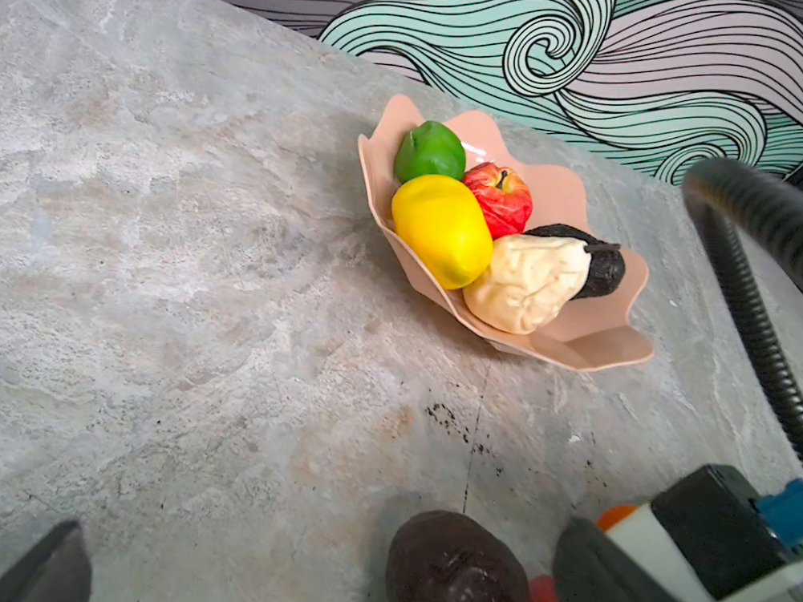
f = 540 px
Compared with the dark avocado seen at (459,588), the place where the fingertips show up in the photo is higher.
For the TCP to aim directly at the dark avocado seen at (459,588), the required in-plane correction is 5.7 cm to the right and 12.9 cm down.
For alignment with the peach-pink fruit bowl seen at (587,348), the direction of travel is right.
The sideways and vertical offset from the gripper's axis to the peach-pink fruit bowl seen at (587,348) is 18.9 cm to the right and 15.0 cm down.
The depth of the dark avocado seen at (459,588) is 21.7 cm.
